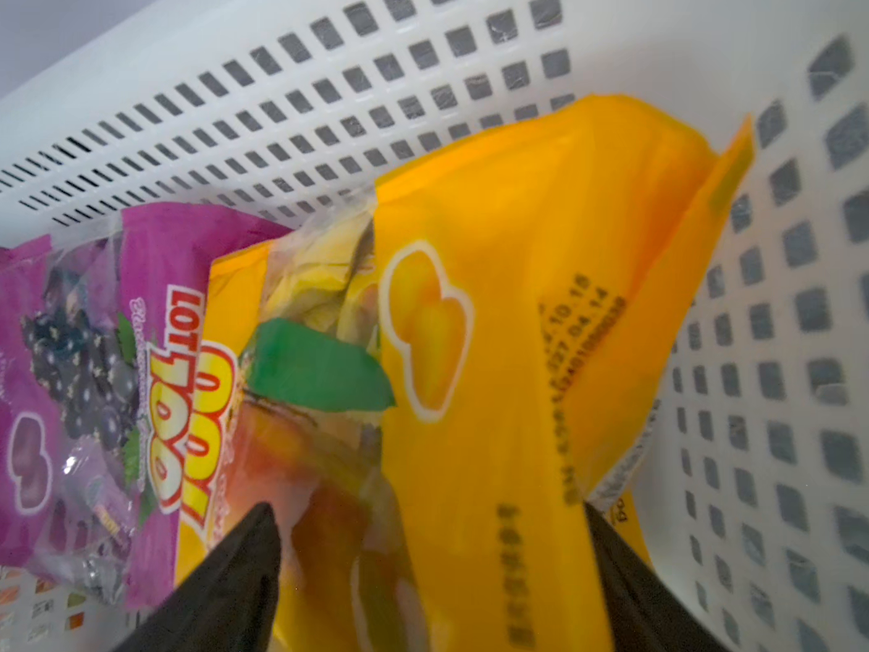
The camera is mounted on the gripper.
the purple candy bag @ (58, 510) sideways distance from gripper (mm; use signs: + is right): -139
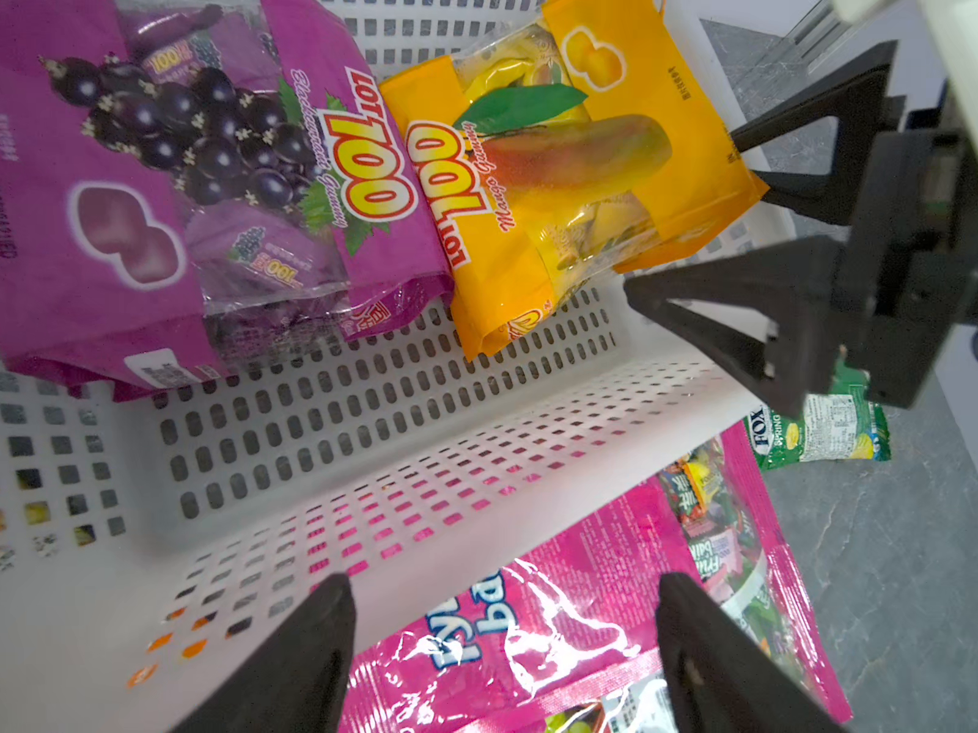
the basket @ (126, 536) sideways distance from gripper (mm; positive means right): -143
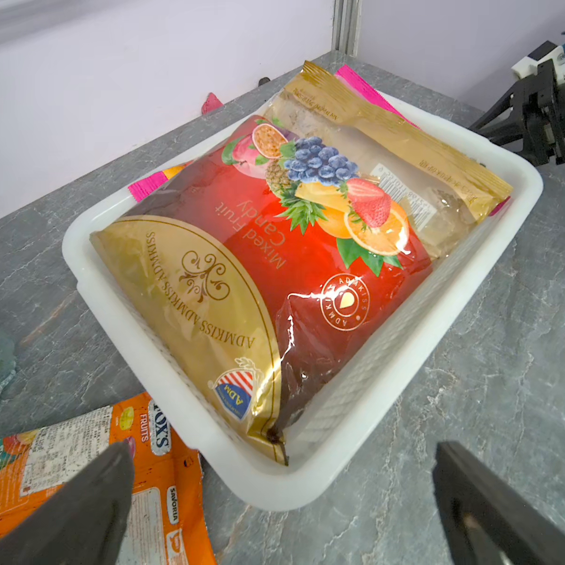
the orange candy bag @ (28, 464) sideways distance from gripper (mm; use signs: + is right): -189
